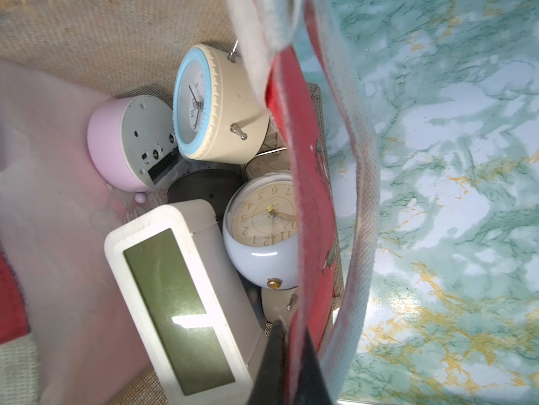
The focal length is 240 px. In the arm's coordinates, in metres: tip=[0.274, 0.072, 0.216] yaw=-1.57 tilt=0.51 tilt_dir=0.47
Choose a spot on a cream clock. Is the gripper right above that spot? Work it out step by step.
Cream clock: pixel (221, 119)
Going straight down, the gripper lands at: (315, 241)
Gap right in the image ~ -0.059 m
Gap up in the image ~ 0.104 m
Image right, in the arm's axes = (cos(yaw), sin(yaw)) = (cos(-1.57), sin(-1.57)) = (0.001, -1.000)
Image up, in the arm's axes = (-sin(yaw), cos(yaw)) = (1.000, 0.001)
Move = gap right * image right + gap up * image up = -0.059 * (0.001, -1.000) + 0.104 * (1.000, 0.001) = (0.104, 0.059) m
Target = tip + move = (0.274, 0.072) + (0.104, 0.059) = (0.378, 0.131) m
Distance to move = sqrt(0.104**2 + 0.059**2) = 0.120 m
Lined up (within 0.02 m)? 0.120 >= 0.02, so no
